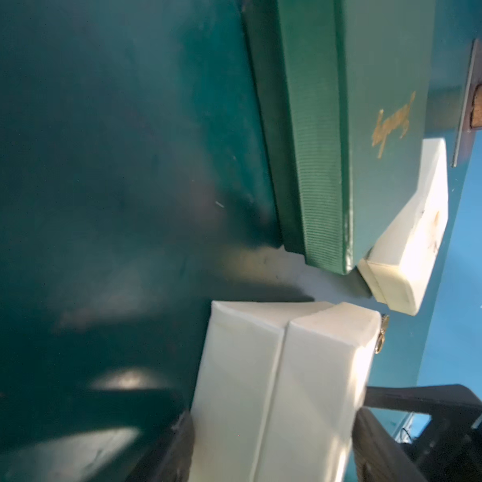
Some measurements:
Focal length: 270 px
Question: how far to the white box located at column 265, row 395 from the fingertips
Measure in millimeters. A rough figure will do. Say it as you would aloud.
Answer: eighteen millimetres

